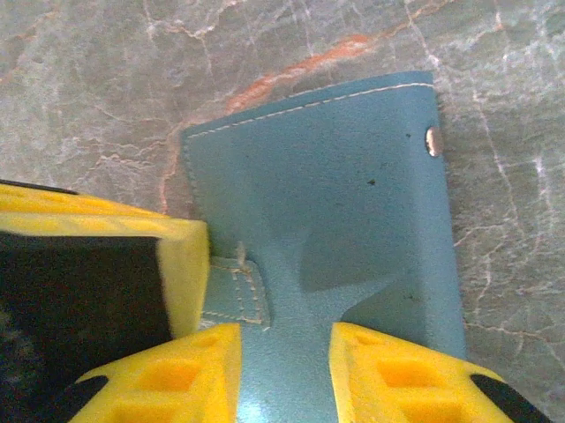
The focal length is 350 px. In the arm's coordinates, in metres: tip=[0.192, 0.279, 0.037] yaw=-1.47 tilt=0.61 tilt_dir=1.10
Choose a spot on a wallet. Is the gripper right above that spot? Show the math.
Wallet: pixel (335, 194)
Going straight down, the gripper lands at: (296, 330)
Error right in the picture ≈ 0.013 m
Error up in the picture ≈ 0.040 m
Picture right, in the arm's axes = (cos(yaw), sin(yaw)) = (cos(-1.47), sin(-1.47)) = (0.101, -0.995)
Picture up, in the arm's axes = (-sin(yaw), cos(yaw)) = (0.995, 0.101)
Move = error right × picture right + error up × picture up = 0.013 × (0.101, -0.995) + 0.040 × (0.995, 0.101) = (0.041, -0.009) m
Target = tip + move = (0.192, 0.279) + (0.041, -0.009) = (0.233, 0.270) m
Length of the move = √(0.041² + (-0.009)²) = 0.042 m
Lined up (within 0.02 m)? 0.042 ≥ 0.02, so no
